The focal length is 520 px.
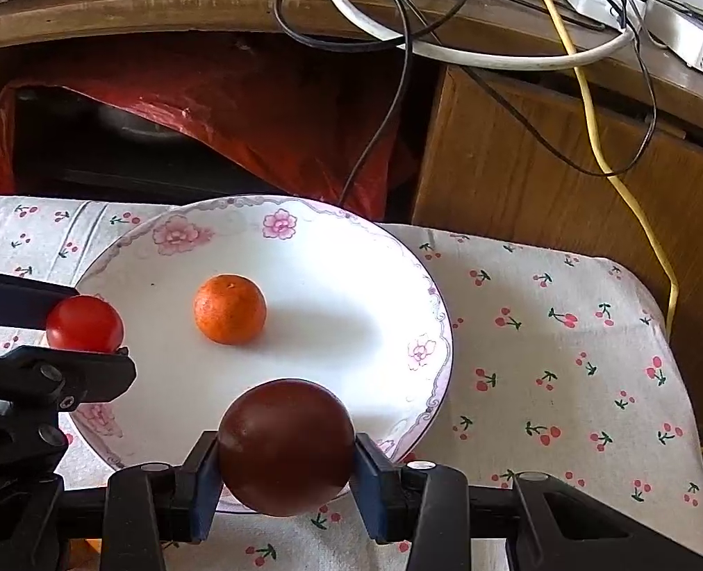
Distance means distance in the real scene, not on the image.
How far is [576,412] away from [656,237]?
4.76 inches

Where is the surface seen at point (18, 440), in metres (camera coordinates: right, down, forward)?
(-0.071, 0.033, 0.090)

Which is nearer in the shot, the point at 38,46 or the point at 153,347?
the point at 153,347

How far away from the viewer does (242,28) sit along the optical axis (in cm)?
26.4

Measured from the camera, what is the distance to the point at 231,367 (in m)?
0.240

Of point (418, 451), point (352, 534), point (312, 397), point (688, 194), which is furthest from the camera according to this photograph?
point (688, 194)

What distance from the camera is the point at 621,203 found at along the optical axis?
0.967ft

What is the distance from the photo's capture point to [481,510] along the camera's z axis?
0.086 m

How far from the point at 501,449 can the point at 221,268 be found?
17.7 centimetres

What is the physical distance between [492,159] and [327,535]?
23.0 centimetres

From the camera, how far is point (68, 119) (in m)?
0.393

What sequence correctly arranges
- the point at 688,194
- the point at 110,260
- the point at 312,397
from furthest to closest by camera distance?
the point at 688,194 > the point at 110,260 > the point at 312,397

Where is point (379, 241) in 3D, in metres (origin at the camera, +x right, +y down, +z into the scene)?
(0.015, -0.024, 0.276)

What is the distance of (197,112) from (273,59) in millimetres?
88

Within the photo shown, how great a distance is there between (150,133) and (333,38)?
0.221m

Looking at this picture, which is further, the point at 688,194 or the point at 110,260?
the point at 688,194

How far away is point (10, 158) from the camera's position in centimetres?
37.0

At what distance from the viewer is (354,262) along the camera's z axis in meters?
0.280

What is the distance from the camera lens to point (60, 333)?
0.518 ft

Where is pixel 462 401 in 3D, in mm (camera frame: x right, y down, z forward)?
(56, 56, 247)

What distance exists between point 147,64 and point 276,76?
106 millimetres

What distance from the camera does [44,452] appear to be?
9.5 centimetres

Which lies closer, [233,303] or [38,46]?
[233,303]
